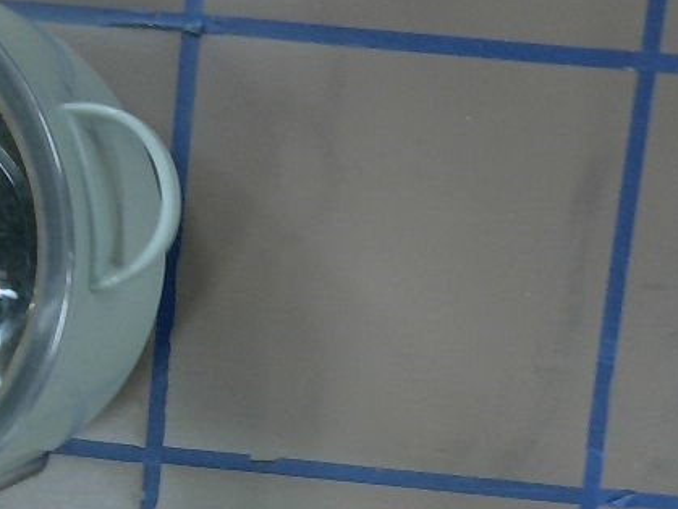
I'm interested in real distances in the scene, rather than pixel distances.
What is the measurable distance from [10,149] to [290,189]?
0.139 metres

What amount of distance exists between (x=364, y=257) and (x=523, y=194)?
0.300 ft

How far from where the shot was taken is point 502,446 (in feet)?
1.339

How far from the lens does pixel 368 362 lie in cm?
41.0

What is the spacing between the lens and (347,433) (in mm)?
412

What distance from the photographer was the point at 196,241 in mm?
413

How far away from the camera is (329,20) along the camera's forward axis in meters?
0.407

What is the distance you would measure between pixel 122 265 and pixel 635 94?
10.93 inches

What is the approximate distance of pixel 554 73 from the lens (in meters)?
0.403

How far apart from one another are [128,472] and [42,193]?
0.659 feet

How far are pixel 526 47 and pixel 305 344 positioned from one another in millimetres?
198

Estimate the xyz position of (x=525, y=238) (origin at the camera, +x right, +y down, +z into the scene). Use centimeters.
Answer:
(10.0, -0.9, 40.5)

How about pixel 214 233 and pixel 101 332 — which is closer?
pixel 101 332

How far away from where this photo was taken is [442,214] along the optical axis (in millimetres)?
407

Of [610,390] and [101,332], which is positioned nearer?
[101,332]

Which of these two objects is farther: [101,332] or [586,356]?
[586,356]

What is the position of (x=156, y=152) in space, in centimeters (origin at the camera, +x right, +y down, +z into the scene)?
(-6.8, -3.8, 28.3)

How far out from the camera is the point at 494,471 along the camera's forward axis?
408 mm

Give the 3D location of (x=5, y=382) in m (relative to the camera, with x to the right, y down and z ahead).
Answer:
(-0.127, 0.049, 0.286)

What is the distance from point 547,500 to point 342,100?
0.246 meters

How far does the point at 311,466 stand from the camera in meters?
0.412
